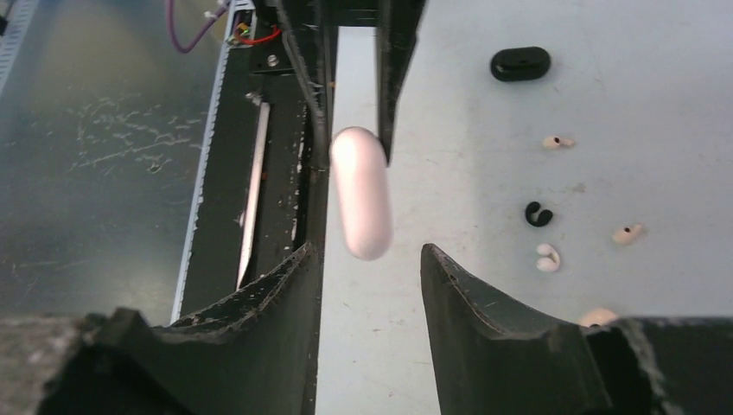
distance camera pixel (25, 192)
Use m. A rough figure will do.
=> Approximately 0.47 m.
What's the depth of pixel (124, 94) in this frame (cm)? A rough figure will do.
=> Looks like 50 cm.
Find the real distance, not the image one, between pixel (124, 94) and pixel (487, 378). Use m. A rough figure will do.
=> Best guess: 0.59 m.
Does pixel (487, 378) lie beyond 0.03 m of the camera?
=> yep
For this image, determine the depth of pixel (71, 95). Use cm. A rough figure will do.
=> Somewhere near 52 cm.
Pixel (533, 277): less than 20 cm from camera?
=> nope
